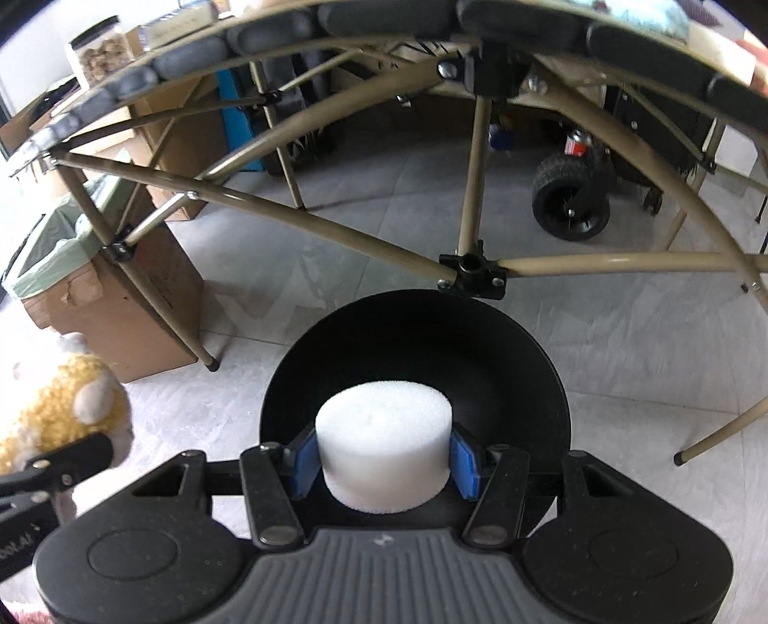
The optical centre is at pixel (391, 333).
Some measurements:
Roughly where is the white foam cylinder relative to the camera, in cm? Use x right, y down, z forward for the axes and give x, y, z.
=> (-0.1, 2.9, 11.8)
